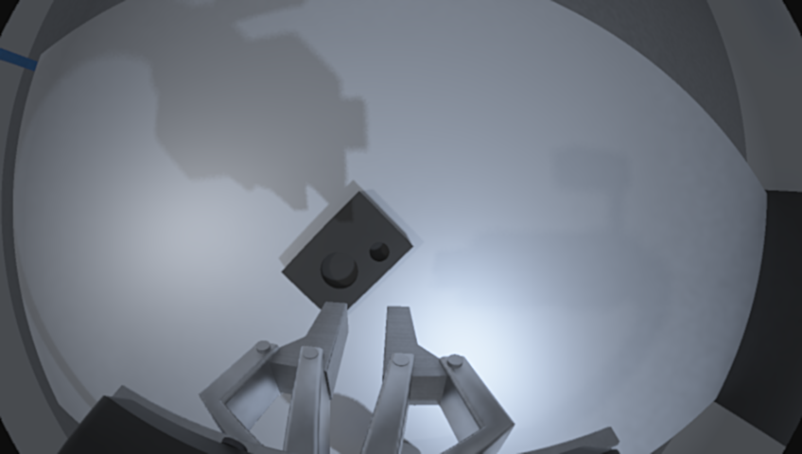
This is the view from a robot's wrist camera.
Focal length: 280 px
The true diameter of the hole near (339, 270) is 2.2 cm.
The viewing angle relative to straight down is 8°.
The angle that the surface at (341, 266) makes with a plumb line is 90°.
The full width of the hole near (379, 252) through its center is 1.2 cm.
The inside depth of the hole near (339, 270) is 0.6 cm.
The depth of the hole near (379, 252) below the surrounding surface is 0.8 cm.
